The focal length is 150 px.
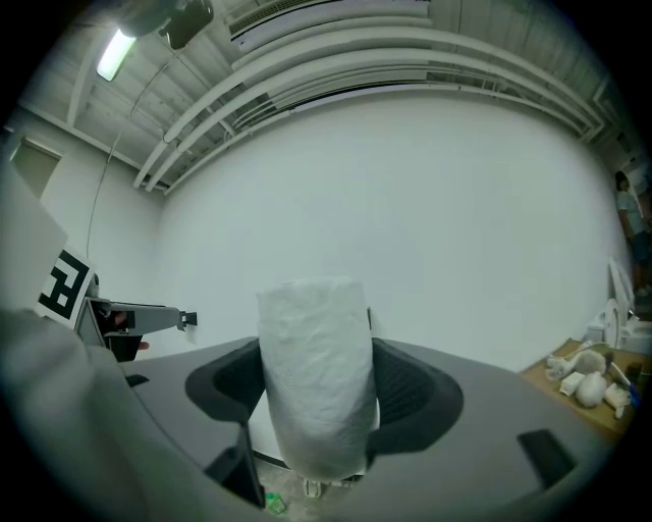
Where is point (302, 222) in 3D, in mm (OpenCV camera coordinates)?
(-116, -185, 728)

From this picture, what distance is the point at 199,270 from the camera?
2.944ft

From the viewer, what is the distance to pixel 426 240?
0.567 meters

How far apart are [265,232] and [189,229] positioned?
85.0 centimetres

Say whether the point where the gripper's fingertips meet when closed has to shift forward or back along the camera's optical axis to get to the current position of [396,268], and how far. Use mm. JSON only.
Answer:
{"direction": "forward", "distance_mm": 475}

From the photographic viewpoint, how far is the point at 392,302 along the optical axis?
56.6cm

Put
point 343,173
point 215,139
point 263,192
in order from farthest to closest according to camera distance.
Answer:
point 215,139
point 263,192
point 343,173

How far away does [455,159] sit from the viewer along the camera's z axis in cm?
57.6

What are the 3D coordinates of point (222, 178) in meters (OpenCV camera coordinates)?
(-0.825, -0.655, 1.009)

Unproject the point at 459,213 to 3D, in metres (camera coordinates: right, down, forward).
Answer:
(0.596, -0.211, 0.541)

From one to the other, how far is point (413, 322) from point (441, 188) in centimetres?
61.6

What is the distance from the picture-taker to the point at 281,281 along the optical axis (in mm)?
703

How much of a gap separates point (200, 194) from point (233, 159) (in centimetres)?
43.4

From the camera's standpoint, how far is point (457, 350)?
1.504ft

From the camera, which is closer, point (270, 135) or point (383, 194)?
point (383, 194)

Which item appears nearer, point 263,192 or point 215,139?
point 263,192

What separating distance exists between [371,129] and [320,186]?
49.5 centimetres

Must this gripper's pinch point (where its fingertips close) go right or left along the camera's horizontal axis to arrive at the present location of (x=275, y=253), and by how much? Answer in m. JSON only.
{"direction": "left", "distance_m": 0.242}

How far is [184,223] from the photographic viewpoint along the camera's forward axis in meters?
1.069

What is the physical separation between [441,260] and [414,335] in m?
0.321

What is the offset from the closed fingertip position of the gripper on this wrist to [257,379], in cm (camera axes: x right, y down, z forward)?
(-4.0, 2.9, -2.1)

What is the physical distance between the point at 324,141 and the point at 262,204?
0.540 metres

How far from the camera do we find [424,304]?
532 millimetres

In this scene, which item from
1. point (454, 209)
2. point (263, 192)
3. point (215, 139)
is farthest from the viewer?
point (215, 139)

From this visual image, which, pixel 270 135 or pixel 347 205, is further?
pixel 270 135

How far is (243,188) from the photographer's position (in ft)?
2.960

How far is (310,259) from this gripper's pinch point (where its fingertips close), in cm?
58.5
